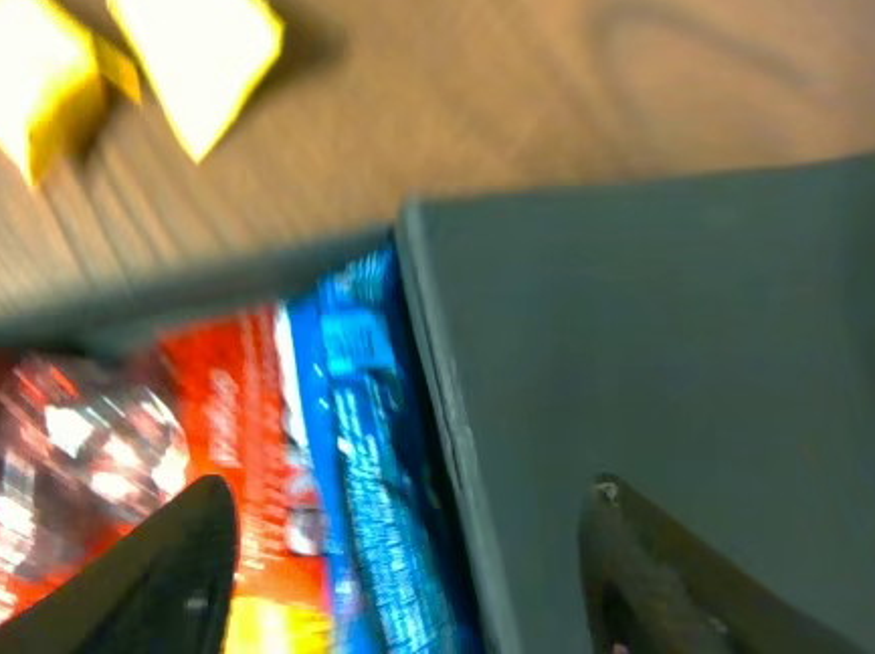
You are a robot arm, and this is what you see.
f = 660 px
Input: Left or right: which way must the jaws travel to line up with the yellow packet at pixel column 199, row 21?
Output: left
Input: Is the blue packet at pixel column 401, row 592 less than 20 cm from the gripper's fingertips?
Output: yes
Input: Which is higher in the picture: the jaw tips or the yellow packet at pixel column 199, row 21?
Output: the yellow packet at pixel column 199, row 21
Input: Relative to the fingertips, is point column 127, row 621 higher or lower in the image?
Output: lower
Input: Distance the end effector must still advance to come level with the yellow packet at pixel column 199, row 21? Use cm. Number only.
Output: 20.3
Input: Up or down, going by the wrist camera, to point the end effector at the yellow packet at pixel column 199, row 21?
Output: up
